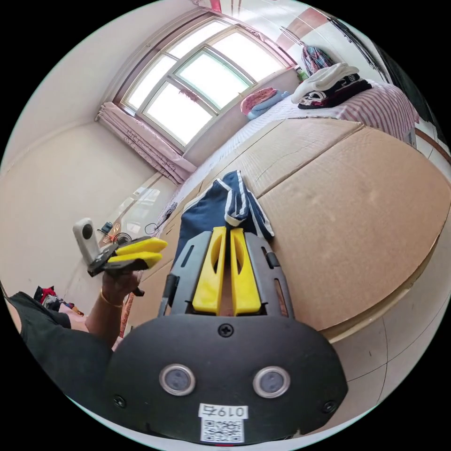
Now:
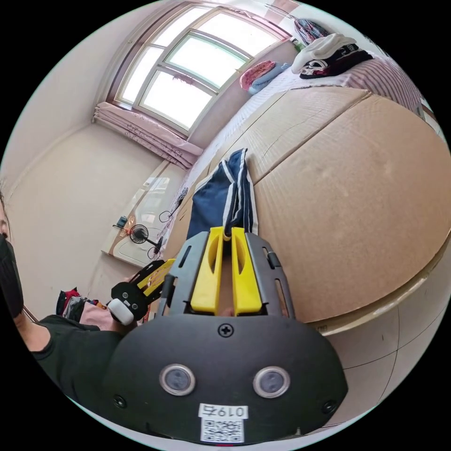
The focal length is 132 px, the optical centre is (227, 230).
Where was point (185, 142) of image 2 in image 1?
[180, 157]
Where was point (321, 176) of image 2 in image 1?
[311, 202]
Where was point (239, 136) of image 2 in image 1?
[234, 159]
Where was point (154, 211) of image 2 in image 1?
[140, 222]
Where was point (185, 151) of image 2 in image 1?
[179, 166]
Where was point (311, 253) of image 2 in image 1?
[300, 271]
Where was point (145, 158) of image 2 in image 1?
[139, 167]
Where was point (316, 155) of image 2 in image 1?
[307, 183]
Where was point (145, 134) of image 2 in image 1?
[143, 143]
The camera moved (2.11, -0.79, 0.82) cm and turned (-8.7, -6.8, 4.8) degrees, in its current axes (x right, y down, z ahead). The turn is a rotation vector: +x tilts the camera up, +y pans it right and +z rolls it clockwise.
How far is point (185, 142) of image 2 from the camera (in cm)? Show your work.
In image 1: (180, 157)
Lens distortion: too large to triangulate
Depth by eye ≈ 348.6 cm
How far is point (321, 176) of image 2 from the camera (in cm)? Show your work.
In image 1: (311, 202)
Lens distortion: too large to triangulate
Depth by eye ≈ 23.1 cm
